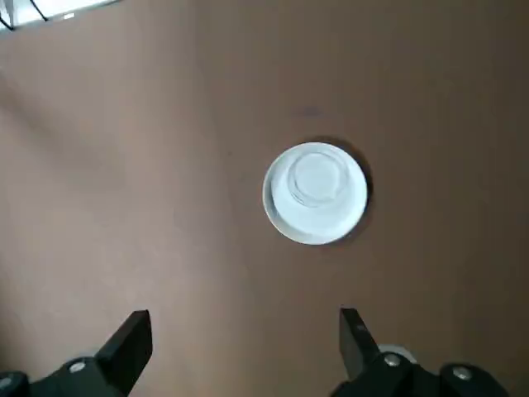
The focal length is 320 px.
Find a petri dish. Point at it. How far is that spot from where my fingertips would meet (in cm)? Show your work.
Where the fingertips would meet: at (248, 312), depth ≈ 15.6 cm
Petri dish: at (315, 179), depth ≈ 58.7 cm
Forward = object depth - fingertip depth = 58.7 - 15.6 = 43.1 cm
Right of the fingertips ≈ 9.9 cm
Down from the fingertips ≈ -9.3 cm
Distance = √(forward² + right² + down²) = √(43.1² + 9.9² + (-9.3)²) = 45.2 cm
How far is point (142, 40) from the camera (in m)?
0.57
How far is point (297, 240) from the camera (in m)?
0.60
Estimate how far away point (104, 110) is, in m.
0.60
